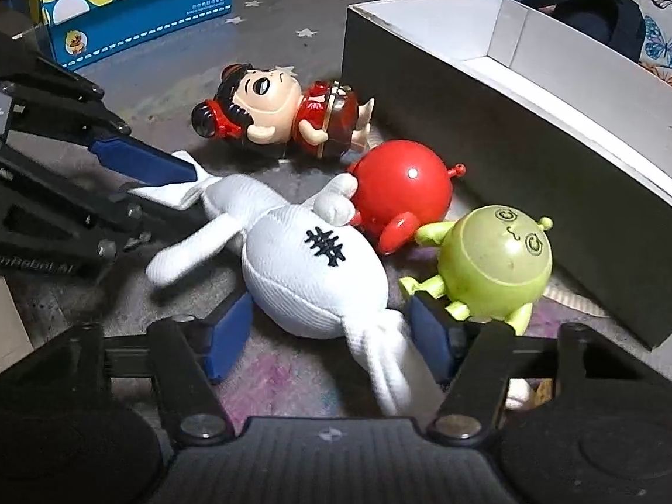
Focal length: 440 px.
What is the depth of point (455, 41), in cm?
37.2
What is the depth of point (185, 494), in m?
0.042
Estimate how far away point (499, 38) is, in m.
0.390
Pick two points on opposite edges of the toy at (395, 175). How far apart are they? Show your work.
Actual span ≈ 4.3 cm
Endpoints: (377, 147), (427, 223)
Span in the image = √((427 − 377)² + (223 − 147)²) = 91 px
